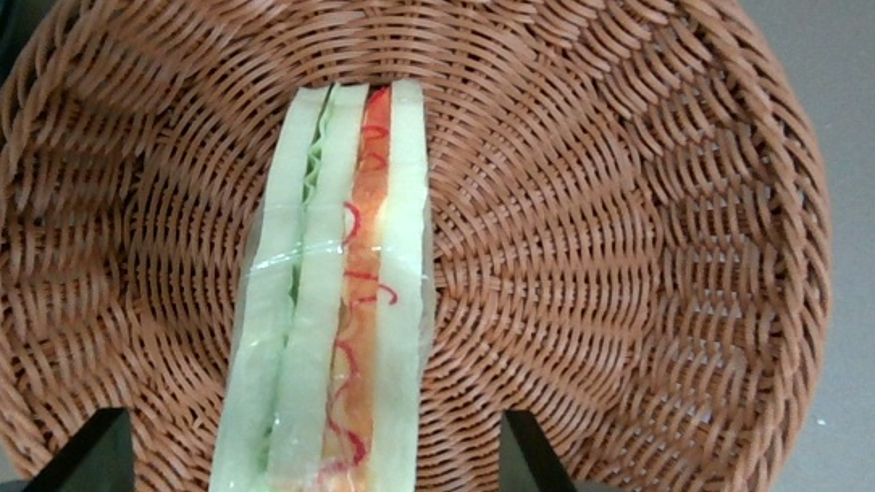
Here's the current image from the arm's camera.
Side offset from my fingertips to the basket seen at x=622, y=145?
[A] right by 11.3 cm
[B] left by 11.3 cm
A
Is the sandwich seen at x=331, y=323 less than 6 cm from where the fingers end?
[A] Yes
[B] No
A
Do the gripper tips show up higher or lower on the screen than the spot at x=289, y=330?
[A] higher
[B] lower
B
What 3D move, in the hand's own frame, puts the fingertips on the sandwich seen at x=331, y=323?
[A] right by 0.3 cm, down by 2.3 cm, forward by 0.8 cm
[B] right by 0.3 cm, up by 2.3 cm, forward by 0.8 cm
B
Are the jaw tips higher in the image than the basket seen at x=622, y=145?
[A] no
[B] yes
A
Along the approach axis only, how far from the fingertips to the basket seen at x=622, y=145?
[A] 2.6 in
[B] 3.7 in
B
